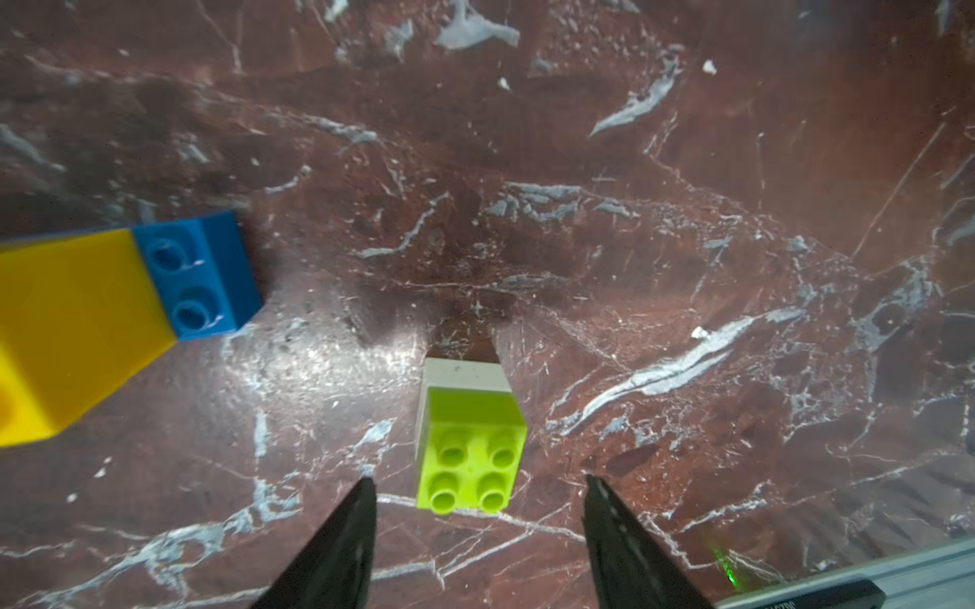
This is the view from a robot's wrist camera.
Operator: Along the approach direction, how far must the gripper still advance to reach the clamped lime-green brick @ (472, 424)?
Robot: 0.016 m
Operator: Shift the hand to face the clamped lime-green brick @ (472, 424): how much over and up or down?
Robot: left by 0.003 m; up by 0.008 m
